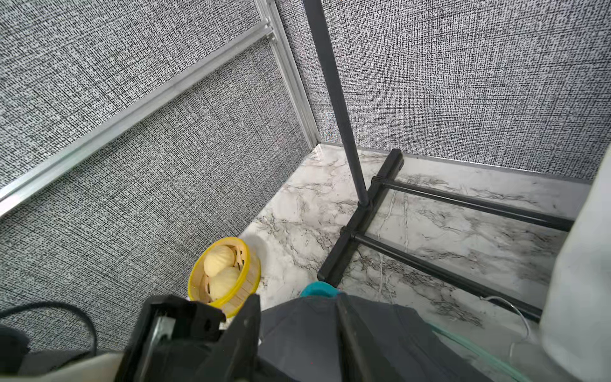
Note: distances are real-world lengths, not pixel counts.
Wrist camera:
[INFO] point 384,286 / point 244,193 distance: 474 millimeters
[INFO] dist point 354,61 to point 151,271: 742 millimeters
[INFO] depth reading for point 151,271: 545 millimeters
